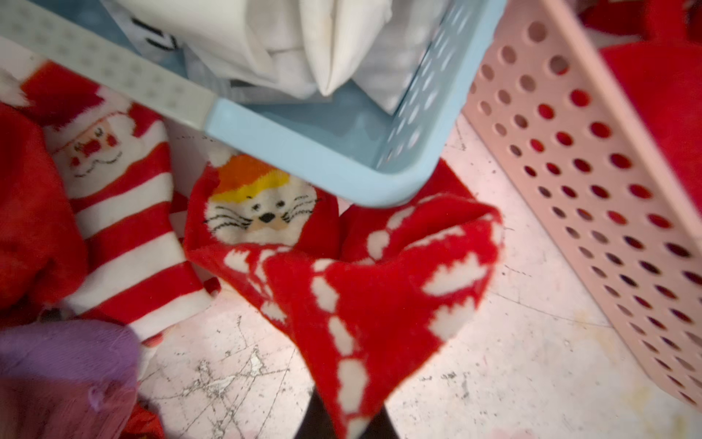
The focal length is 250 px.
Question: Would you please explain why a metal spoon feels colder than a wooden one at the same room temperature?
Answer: Metal conducts heat away from your hand faster than wood does, so it feels colder.

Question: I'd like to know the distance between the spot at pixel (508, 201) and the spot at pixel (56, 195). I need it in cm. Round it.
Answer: roughly 25 centimeters

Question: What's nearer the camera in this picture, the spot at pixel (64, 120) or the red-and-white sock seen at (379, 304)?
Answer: The red-and-white sock seen at (379, 304) is the nearer one.

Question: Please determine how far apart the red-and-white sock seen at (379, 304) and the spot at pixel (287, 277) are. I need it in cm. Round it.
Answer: About 3 centimeters, straight-line.

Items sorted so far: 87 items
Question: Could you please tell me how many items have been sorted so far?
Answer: So far, 87 items have been sorted.

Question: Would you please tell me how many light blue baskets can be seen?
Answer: One basket

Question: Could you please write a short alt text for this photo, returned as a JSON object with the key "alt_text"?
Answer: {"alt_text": "A gripper holding a red and white patterned fabric item above a scuffed pale surface, with festive socks and plastic baskets nearby"}

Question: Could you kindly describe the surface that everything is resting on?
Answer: A pale, scratched surface

